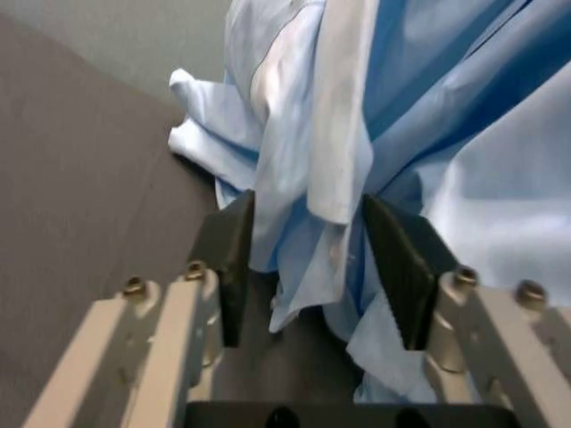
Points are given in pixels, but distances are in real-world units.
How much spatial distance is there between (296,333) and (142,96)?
0.353 metres

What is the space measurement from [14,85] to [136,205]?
0.162 m

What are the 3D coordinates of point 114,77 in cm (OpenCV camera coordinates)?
(-27.8, -17.3, 47.2)

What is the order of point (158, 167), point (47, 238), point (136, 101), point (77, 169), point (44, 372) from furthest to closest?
1. point (136, 101)
2. point (158, 167)
3. point (77, 169)
4. point (47, 238)
5. point (44, 372)

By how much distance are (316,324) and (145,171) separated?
8.67 inches

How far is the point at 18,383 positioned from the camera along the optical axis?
0.478 ft

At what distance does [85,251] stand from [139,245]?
39 mm

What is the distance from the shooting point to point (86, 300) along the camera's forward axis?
18.7cm

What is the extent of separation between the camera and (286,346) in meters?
0.270

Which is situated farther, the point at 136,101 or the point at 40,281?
the point at 136,101

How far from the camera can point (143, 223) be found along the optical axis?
0.258m

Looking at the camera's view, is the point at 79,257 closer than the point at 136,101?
Yes

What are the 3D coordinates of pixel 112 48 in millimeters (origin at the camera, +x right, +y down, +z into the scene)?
(-272, -201, 456)

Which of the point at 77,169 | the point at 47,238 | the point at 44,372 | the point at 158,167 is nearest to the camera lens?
the point at 44,372

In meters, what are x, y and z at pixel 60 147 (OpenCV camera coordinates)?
(-0.207, -0.048, 0.264)

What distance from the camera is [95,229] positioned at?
22.7 centimetres

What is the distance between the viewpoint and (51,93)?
1.026 ft

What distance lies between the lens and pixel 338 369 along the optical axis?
285 millimetres

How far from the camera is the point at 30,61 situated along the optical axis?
0.337 metres

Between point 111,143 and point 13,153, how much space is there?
88 millimetres

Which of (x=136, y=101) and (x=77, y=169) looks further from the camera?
(x=136, y=101)

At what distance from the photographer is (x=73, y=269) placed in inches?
7.73
